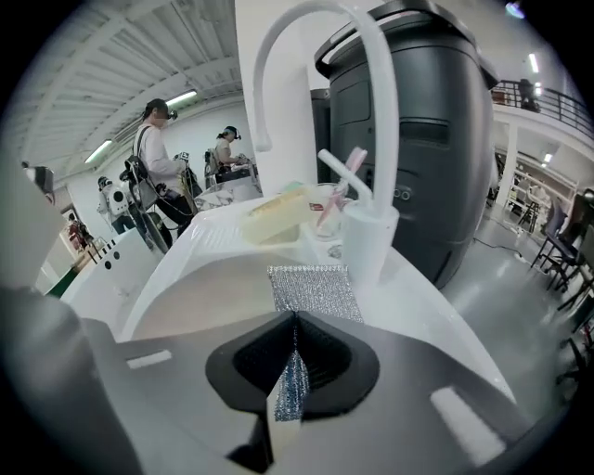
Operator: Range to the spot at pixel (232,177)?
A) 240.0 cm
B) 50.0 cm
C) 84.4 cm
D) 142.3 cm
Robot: D
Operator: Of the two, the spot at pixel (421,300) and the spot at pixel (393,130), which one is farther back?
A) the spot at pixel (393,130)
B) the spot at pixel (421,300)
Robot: B
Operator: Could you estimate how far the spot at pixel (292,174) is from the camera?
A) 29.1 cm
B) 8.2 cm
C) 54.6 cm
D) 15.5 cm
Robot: C
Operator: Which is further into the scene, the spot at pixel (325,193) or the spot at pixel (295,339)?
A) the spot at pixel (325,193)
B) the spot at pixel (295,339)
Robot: A
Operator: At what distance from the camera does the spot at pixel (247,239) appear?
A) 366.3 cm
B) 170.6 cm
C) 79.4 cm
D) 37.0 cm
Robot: D
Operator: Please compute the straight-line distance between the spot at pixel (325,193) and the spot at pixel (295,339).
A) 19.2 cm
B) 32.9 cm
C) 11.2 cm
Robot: B
